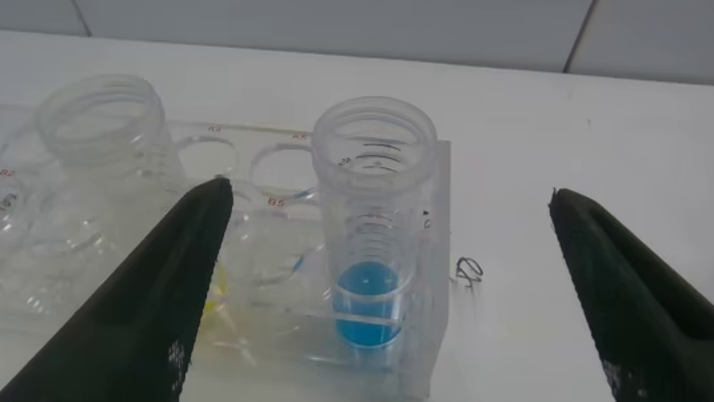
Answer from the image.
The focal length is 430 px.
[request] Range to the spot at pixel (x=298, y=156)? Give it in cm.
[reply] 27.5 centimeters
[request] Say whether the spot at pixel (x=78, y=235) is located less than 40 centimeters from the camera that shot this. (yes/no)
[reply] yes
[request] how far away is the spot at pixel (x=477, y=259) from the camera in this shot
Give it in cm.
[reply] 22.5 centimeters
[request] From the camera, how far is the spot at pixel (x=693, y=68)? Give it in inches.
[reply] 12.8 inches
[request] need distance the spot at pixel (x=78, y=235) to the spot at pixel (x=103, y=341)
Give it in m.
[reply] 0.183 meters
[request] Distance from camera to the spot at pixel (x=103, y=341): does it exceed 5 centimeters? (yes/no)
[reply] yes
